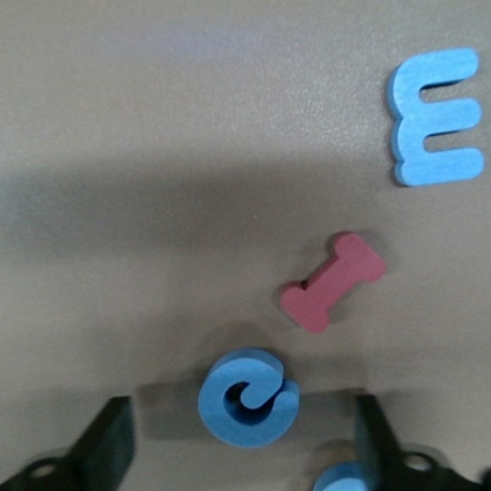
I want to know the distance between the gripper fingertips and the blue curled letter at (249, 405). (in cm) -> 2.1
